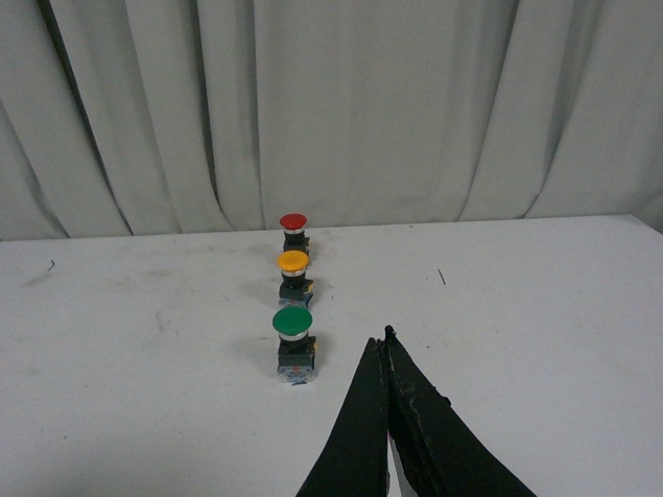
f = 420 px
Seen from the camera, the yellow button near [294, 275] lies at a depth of 485 mm.
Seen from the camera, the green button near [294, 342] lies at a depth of 394 mm.
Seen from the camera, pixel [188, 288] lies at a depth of 574 mm.
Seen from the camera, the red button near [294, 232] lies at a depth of 574 mm.
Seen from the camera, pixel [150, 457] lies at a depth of 358 mm.
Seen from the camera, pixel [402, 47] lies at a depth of 541 mm.
